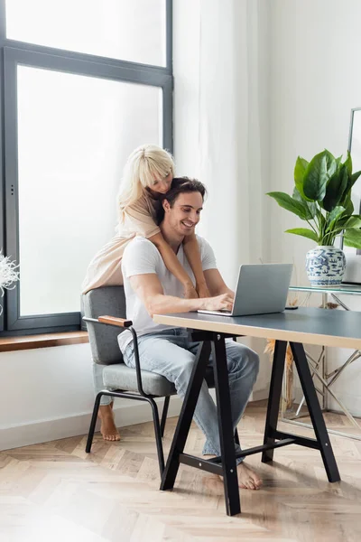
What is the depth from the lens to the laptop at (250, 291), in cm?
256.8
